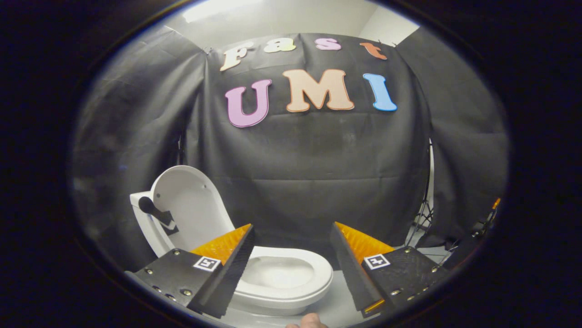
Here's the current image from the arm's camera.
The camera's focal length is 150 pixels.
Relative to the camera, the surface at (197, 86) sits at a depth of 714 mm.
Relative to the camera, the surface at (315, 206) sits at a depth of 666 mm.
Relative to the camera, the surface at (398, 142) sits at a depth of 611 mm.
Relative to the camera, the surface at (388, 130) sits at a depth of 614 mm.
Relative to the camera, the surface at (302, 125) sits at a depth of 675 mm.
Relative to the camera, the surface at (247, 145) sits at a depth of 718 mm.
